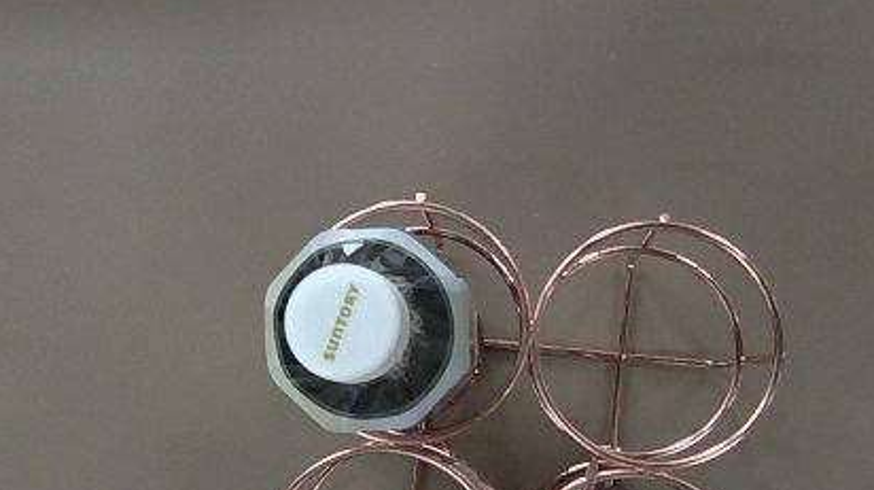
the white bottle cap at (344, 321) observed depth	243 millimeters
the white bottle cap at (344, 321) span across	30 millimeters
